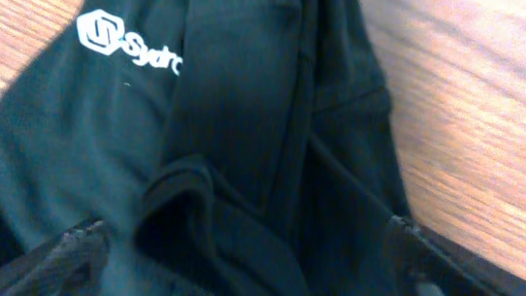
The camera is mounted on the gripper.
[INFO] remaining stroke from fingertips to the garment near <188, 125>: 6.2 cm
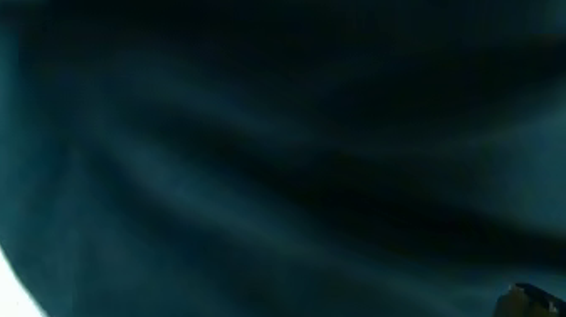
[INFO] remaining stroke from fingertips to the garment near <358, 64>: 10.0 cm
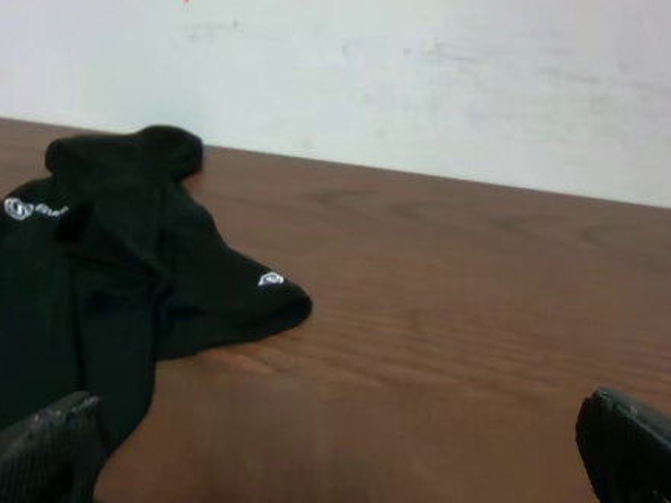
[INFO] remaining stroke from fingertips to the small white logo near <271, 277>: 25.0 cm
